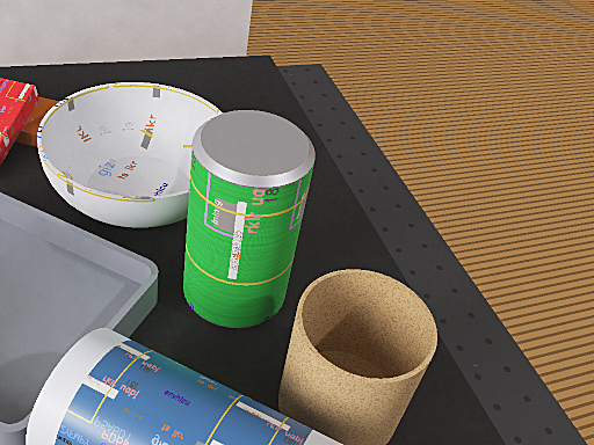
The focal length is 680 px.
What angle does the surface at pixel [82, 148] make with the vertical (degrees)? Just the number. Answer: 43
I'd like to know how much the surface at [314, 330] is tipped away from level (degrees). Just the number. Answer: 89
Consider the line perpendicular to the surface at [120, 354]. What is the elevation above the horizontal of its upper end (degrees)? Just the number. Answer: 71
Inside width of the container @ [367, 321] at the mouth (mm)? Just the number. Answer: 67
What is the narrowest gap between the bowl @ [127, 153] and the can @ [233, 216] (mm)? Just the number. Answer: 17
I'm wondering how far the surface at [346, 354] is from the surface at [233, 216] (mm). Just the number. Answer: 119
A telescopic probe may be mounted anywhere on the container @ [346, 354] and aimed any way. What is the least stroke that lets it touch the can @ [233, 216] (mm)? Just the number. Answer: 32
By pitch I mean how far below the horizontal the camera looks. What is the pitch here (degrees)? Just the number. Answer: 42
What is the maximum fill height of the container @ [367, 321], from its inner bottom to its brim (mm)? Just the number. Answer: 69
